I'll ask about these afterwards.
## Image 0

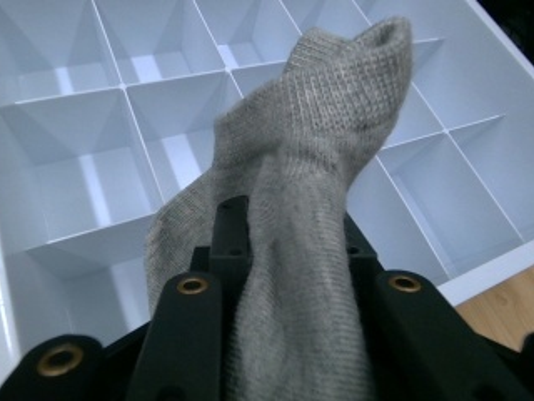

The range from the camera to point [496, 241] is 21.8 centimetres.
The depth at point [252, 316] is 7.1 centimetres.
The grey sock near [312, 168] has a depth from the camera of 7.9 centimetres.
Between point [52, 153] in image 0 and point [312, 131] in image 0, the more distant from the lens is point [52, 153] in image 0.
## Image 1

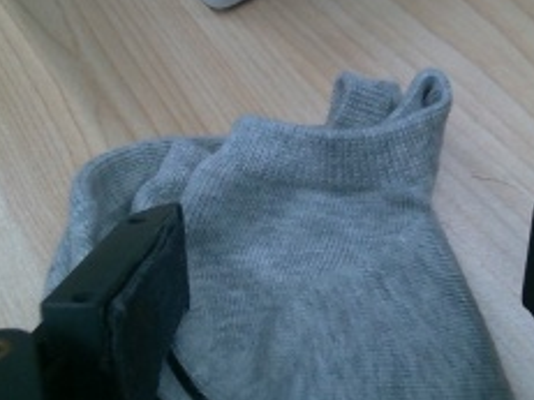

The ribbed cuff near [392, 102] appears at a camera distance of 12.1 centimetres.
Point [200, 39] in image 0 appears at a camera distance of 22.5 centimetres.
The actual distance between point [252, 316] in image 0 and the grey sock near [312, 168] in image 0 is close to 3.3 centimetres.
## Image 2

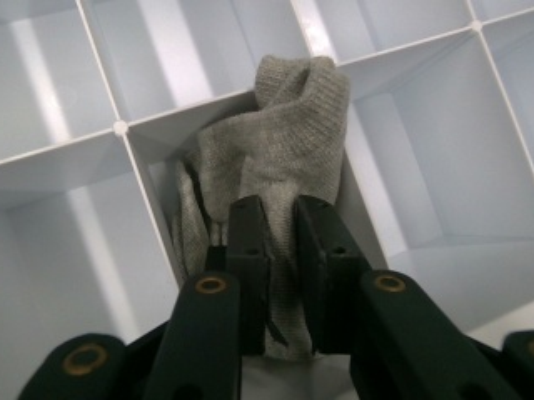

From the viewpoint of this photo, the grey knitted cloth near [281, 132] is 8.8 centimetres away.
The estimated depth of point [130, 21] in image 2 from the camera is 14.7 centimetres.
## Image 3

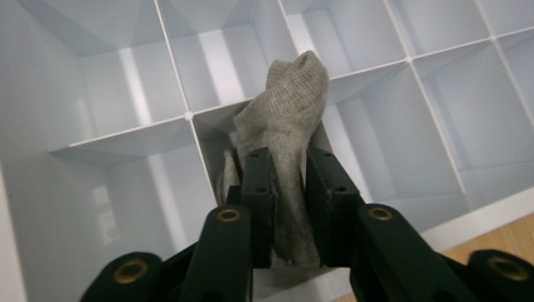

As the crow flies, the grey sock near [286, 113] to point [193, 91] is 10.2 centimetres.
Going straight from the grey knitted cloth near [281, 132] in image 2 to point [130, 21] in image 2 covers 10.2 centimetres.
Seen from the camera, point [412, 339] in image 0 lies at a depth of 5.6 centimetres.
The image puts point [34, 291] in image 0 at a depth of 12.9 centimetres.
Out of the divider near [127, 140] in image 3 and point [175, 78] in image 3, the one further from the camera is point [175, 78] in image 3.
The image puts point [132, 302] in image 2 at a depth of 13.9 centimetres.
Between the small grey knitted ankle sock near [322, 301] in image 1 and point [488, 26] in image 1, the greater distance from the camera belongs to point [488, 26] in image 1.
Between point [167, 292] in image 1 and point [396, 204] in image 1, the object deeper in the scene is point [396, 204] in image 1.
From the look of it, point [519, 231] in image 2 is 13.3 centimetres from the camera.
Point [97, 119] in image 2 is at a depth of 14.2 centimetres.
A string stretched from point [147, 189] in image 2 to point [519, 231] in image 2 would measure 12.9 centimetres.
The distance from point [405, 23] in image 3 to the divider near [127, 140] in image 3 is 21.2 centimetres.
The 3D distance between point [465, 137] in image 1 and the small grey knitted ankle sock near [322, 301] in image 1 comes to 7.5 centimetres.
